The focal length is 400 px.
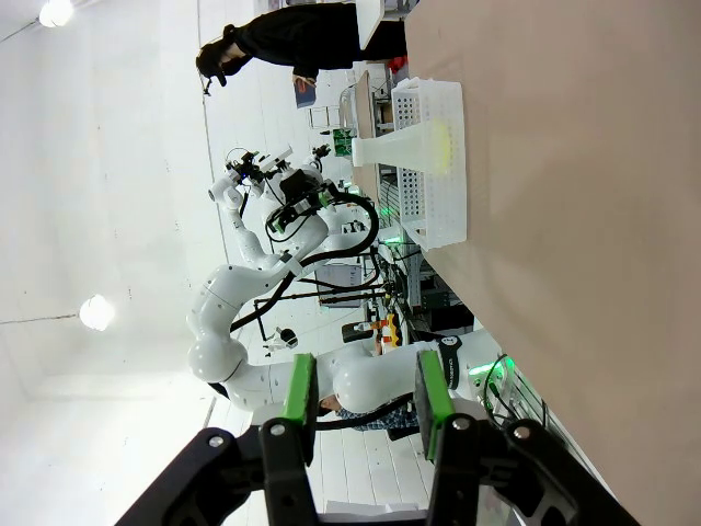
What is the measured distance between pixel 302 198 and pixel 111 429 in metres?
3.737

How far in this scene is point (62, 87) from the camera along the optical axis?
11.670 ft

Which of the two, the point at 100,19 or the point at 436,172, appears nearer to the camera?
the point at 436,172

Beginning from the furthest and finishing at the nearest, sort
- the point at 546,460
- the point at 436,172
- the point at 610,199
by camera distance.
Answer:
the point at 436,172
the point at 610,199
the point at 546,460

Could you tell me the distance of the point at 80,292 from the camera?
433.3cm

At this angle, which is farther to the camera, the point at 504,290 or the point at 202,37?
the point at 202,37

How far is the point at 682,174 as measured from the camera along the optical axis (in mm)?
200

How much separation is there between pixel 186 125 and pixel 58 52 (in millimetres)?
2162

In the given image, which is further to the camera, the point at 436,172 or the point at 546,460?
the point at 436,172

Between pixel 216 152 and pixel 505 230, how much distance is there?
427.2cm

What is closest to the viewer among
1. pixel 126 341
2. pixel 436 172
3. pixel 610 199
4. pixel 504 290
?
pixel 610 199

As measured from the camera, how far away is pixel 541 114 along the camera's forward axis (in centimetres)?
37.4

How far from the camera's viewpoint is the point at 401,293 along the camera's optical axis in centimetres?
206.2

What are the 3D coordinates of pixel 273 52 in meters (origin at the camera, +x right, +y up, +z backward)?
(-0.386, 1.057, -1.713)

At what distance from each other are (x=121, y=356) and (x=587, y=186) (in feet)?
17.572

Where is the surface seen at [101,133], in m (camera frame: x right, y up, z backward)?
(-2.981, 1.608, -3.857)

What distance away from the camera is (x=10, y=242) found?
3.683 metres

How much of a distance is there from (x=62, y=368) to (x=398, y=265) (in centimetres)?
471.3

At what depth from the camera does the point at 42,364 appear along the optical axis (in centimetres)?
393.6

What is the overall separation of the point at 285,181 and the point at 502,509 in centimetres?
87.0

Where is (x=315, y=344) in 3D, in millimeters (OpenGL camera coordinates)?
(-410, -855, -4404)

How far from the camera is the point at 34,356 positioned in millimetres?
3827

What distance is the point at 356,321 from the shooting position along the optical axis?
441.0 cm
